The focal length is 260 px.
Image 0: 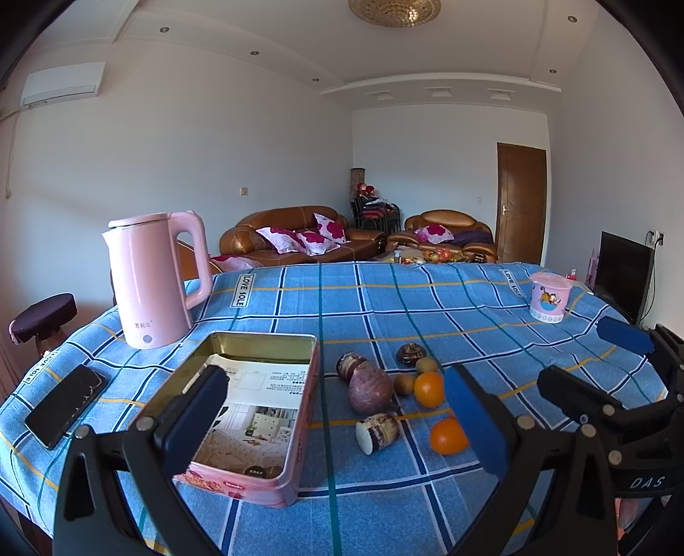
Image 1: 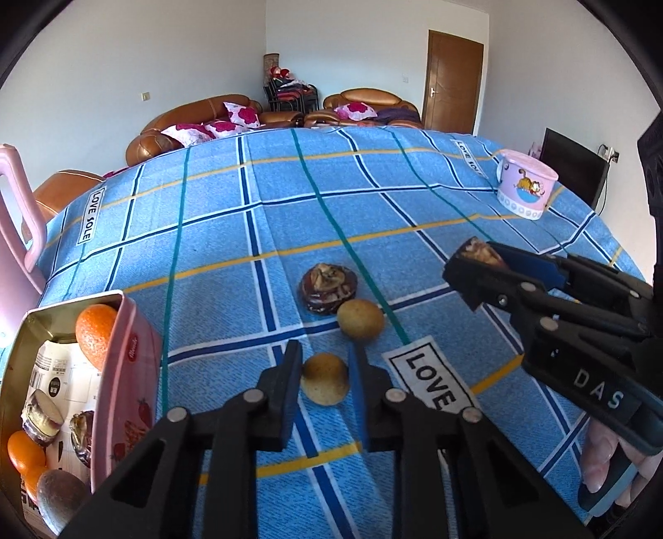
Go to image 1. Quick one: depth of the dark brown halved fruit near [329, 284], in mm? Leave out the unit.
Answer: 157
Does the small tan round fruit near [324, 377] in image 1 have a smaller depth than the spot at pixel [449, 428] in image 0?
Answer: Yes.
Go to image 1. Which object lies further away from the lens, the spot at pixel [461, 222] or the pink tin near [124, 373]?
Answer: spot at pixel [461, 222]
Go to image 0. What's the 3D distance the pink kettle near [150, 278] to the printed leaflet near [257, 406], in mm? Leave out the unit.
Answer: 263
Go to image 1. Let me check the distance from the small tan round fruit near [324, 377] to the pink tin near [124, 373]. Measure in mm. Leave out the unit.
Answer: 104
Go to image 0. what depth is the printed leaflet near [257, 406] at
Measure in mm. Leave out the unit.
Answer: 255
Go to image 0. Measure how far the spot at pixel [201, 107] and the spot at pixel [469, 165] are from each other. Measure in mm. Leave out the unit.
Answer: 3862
